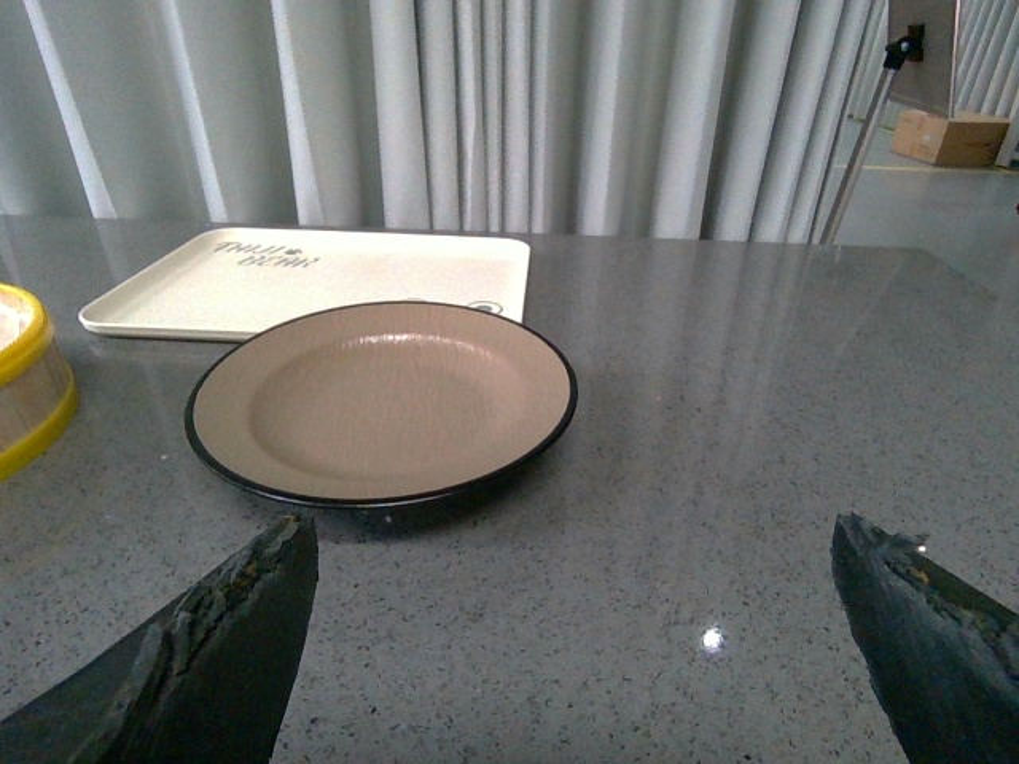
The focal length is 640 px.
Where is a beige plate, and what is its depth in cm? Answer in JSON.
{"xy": [384, 400], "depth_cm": 40.3}
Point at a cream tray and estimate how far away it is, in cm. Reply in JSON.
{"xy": [304, 276], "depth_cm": 64.0}
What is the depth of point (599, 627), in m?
0.28
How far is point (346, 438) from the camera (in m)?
0.37
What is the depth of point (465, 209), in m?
0.78
